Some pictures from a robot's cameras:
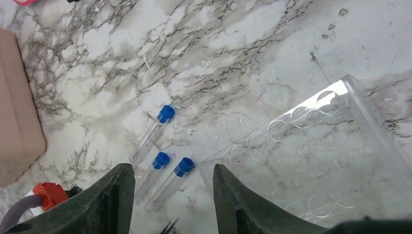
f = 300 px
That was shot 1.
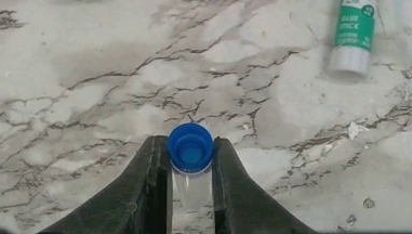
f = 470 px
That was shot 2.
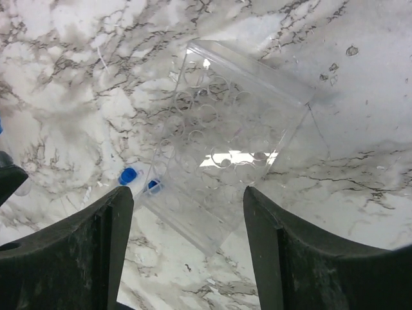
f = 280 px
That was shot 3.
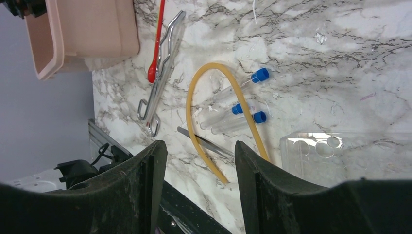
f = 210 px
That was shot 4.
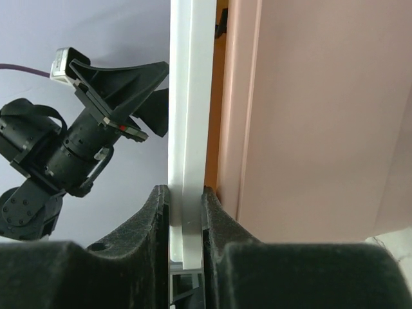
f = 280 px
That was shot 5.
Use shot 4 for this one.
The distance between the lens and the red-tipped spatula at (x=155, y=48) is 36 centimetres.
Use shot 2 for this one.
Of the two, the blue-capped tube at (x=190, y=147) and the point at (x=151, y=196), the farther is the blue-capped tube at (x=190, y=147).
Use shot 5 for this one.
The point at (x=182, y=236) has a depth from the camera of 13 centimetres.
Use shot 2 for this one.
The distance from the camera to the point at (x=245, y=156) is 24 centimetres.
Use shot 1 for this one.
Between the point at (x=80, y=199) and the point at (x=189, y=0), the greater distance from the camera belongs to the point at (x=189, y=0).
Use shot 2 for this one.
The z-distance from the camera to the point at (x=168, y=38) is 25 centimetres.
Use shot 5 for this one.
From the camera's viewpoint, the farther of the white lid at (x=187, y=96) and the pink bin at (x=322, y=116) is the pink bin.
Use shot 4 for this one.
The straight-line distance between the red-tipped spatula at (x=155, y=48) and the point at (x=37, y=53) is 27 centimetres.
